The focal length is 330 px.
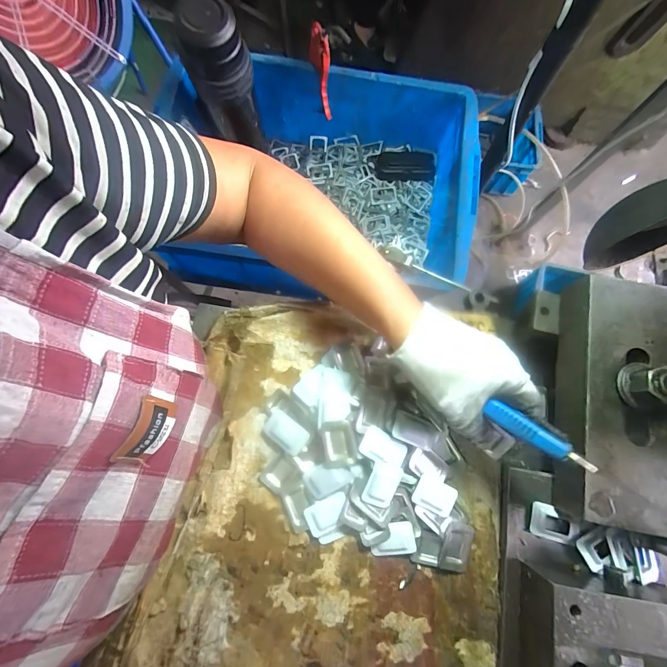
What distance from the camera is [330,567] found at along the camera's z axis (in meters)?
0.295

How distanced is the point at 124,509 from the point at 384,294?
0.743 feet

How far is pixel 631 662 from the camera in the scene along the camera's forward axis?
0.220m

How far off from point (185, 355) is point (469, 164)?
0.502 metres

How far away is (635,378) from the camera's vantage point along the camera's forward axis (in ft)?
0.859

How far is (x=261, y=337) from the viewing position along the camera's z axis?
342 millimetres

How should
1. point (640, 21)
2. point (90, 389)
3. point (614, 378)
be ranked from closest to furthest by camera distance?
point (90, 389)
point (614, 378)
point (640, 21)

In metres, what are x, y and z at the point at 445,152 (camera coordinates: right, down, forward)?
(0.206, -0.333, 0.615)

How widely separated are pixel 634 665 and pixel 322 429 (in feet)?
0.850

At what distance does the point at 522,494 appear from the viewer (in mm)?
294

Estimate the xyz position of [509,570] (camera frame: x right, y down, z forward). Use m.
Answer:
(0.145, 0.196, 0.276)

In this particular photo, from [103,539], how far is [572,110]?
5.273ft

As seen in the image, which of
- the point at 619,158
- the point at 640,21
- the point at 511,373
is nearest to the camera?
the point at 511,373

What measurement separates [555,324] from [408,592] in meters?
0.277

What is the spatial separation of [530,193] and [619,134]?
0.617 metres

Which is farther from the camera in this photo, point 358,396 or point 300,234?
point 358,396

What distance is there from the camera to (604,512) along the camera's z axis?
0.825 feet

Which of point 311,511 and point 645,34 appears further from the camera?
point 645,34

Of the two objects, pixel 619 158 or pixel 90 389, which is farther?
pixel 619 158

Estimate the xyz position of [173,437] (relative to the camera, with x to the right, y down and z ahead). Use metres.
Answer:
(-0.117, 0.076, 0.245)

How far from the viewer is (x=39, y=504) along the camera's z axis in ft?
0.563

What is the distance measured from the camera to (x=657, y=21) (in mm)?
1013

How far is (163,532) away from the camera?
0.250m
